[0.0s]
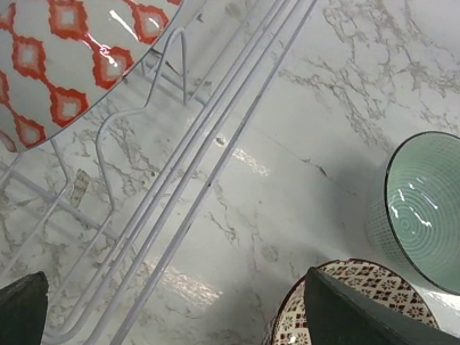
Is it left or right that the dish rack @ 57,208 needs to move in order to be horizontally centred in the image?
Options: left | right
right

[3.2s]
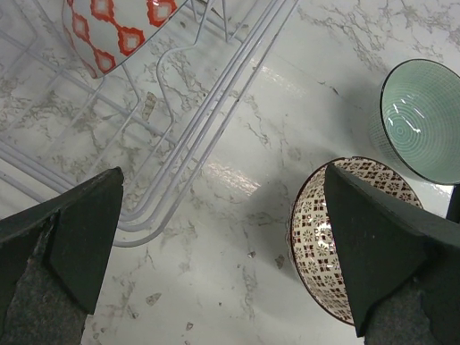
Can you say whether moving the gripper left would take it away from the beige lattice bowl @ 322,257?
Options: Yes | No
Yes

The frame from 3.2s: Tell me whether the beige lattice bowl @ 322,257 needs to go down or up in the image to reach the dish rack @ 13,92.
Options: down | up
up

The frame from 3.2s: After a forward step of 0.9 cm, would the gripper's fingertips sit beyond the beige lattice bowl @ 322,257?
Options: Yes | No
No

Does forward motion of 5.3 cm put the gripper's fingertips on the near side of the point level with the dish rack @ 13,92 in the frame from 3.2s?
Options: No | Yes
Yes

